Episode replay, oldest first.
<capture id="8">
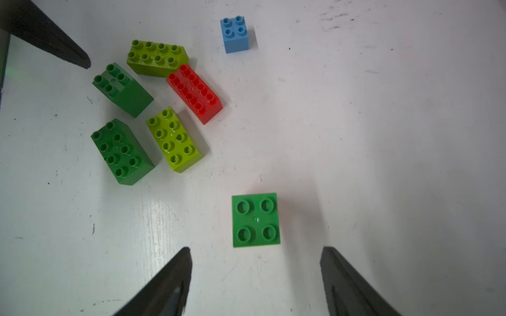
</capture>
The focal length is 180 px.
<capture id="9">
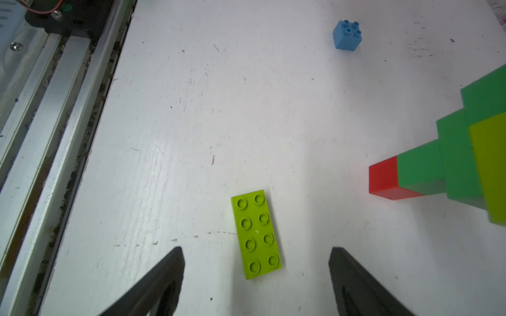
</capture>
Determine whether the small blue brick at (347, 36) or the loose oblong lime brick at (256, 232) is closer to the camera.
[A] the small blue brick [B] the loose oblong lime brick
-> [B]
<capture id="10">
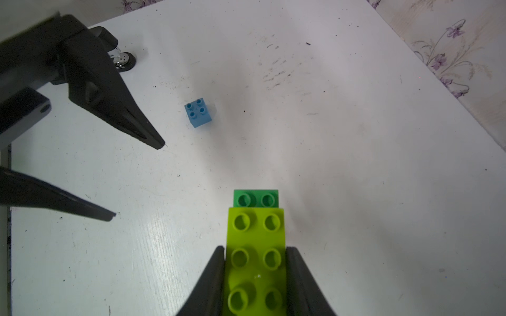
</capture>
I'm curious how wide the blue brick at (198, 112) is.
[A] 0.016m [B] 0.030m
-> [B]
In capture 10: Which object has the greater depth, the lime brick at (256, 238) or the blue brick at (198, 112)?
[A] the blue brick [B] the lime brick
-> [A]
